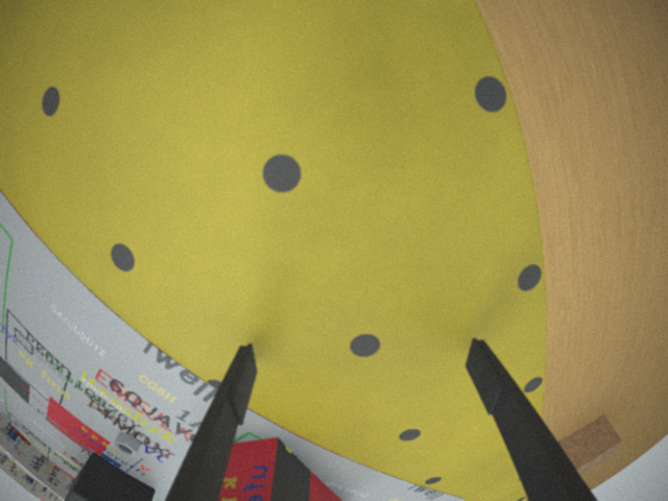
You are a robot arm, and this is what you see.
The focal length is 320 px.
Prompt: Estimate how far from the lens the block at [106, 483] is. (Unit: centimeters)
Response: Seen from the camera, the block at [106, 483] lies at a depth of 12.7 centimeters.

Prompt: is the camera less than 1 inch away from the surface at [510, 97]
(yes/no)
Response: No

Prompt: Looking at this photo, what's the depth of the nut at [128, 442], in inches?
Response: From the viewpoint of this photo, the nut at [128, 442] is 4.7 inches away.

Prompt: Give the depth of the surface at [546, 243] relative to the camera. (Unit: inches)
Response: Looking through the camera, the surface at [546, 243] is about 35.9 inches away.

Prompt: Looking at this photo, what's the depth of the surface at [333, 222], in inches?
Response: The distance from the camera to the surface at [333, 222] is 3.2 inches.

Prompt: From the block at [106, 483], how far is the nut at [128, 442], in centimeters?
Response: The vector from the block at [106, 483] to the nut at [128, 442] has a length of 6.5 centimeters.

